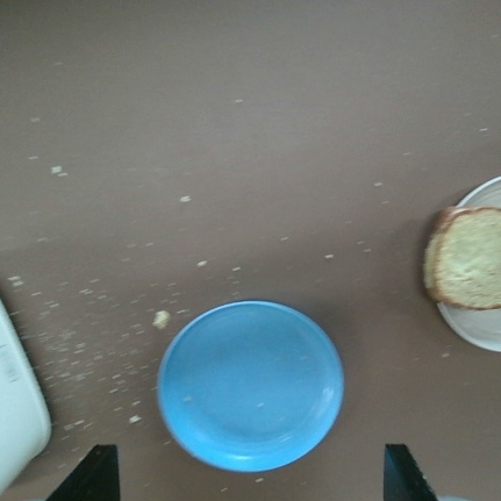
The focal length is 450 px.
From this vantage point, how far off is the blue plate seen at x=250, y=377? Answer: 50.3 centimetres
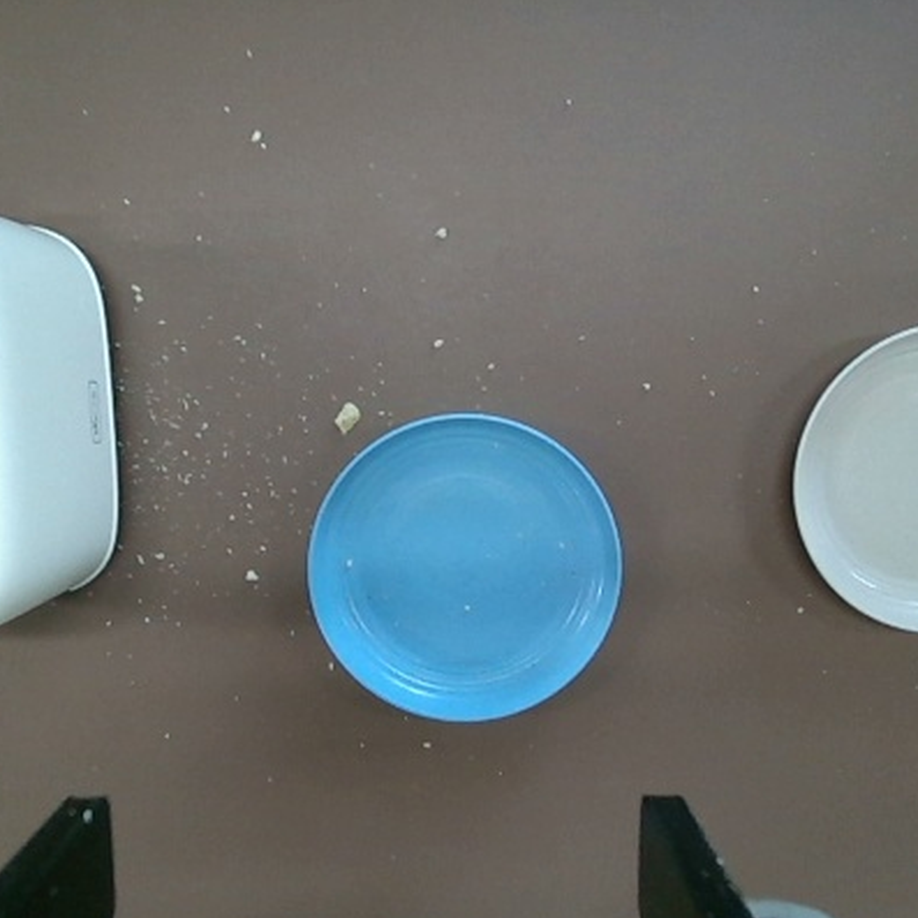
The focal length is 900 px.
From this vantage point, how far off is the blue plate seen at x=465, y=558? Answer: 58.4 centimetres
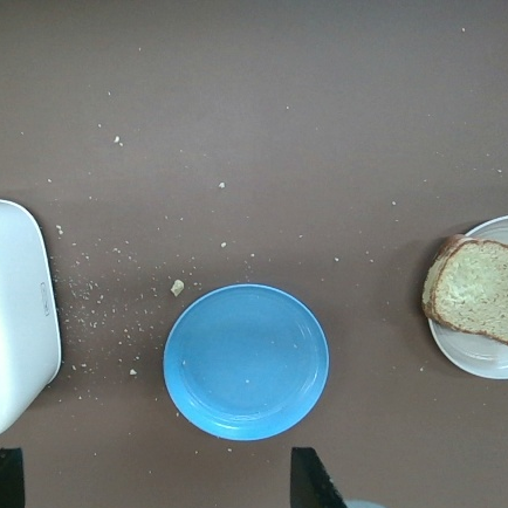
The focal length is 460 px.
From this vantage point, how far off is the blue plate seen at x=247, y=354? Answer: 55.9 centimetres
